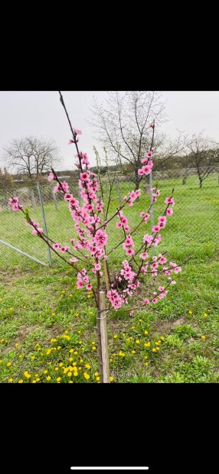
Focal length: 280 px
<question>What's the range from the camera to the wooden support stake? No need to be exact.</question>
<answer>Approximately 1.3m.</answer>
